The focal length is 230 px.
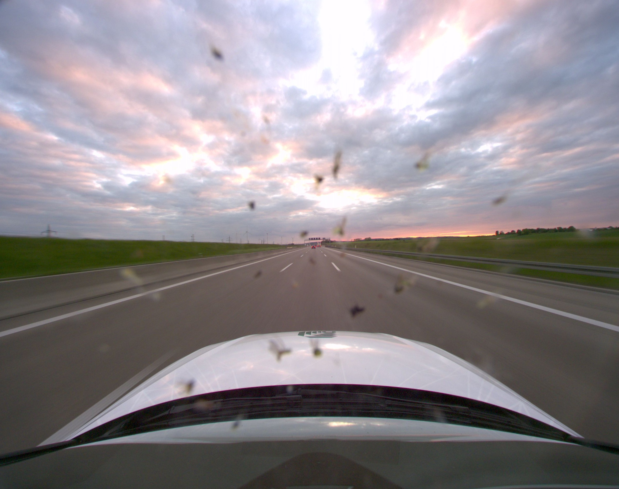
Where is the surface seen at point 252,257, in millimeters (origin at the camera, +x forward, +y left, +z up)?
(25051, 6679, -1584)

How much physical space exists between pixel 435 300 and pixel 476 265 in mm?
9433

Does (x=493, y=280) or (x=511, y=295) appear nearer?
(x=511, y=295)

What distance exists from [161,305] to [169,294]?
1.47 metres

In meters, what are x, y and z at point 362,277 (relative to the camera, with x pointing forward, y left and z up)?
(10.57, -2.22, -1.54)

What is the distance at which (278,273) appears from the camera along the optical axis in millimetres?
12550

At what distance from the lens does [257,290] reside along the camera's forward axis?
7.84 metres

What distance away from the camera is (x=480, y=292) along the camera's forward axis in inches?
273

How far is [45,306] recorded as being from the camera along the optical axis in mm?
5839

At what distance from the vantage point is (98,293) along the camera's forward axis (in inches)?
287

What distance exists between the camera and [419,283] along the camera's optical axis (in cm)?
871

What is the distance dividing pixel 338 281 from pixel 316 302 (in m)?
3.70

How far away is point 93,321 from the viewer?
4.82 m

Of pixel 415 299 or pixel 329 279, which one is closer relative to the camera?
pixel 415 299

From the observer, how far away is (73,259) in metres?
27.9

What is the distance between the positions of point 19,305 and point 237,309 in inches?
200

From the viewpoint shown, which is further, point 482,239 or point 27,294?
point 482,239

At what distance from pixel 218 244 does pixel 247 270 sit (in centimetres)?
6831

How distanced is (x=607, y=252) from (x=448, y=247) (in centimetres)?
1138

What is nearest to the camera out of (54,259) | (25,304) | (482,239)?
(25,304)

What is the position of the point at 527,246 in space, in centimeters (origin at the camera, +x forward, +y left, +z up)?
(1344, -1240, -19)

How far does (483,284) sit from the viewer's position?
8.27 meters

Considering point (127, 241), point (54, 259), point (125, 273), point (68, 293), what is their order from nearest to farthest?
point (68, 293), point (125, 273), point (54, 259), point (127, 241)
